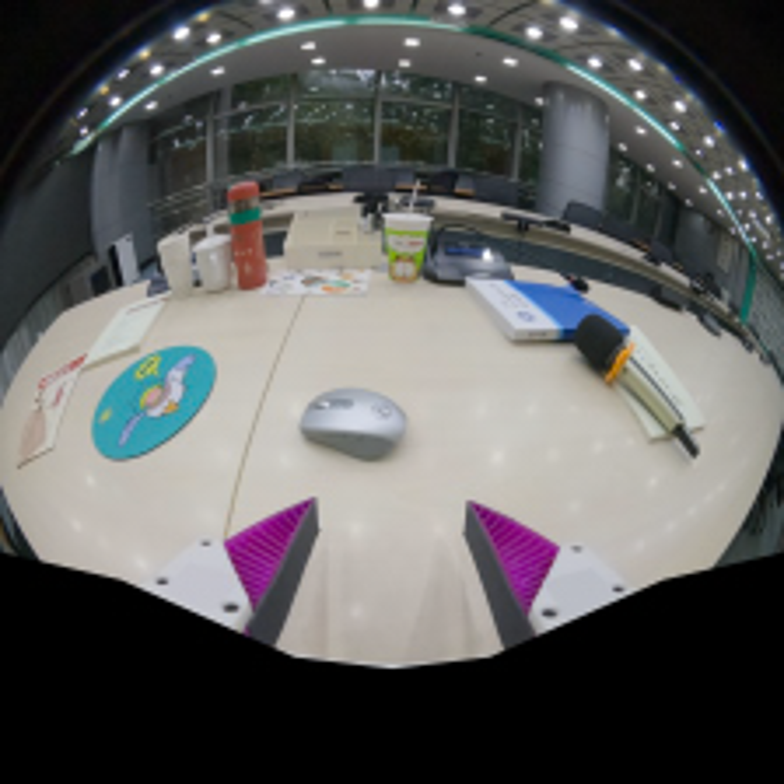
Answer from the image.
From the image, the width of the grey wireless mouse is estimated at 57 mm.
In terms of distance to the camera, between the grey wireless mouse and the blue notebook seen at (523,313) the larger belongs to the blue notebook.
